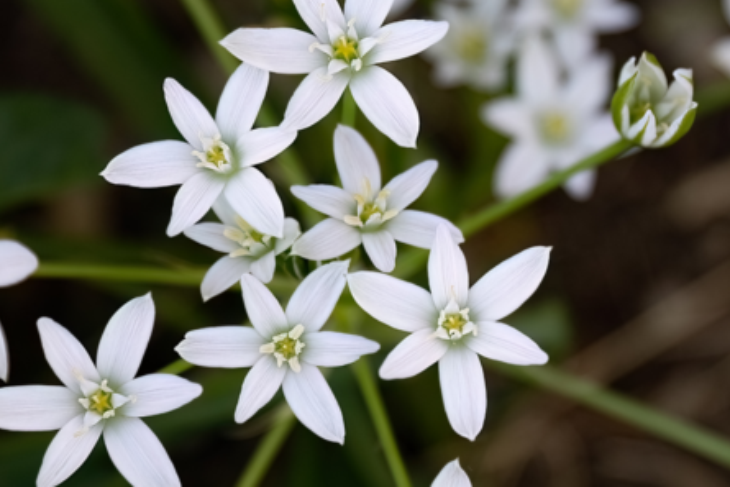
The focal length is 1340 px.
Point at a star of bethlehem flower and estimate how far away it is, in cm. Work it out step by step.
Pixel: (455, 323)
Opposite edges: (358, 304), (545, 353)
Size in pixels = sqrt((545 - 358)^2 + (353 - 304)^2) = 193 px
Physical size ≈ 3.0 cm
Distance from the camera = focal length * physical size / size in pixels = 1340 * 3.0 / 193 = 20.8 cm
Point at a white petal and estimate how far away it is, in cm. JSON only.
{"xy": [28, 407], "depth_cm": 20.7}
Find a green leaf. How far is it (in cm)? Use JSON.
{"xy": [4, 148], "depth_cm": 28.9}
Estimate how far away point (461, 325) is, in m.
0.209
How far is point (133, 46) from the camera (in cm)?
29.9
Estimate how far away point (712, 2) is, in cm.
36.4
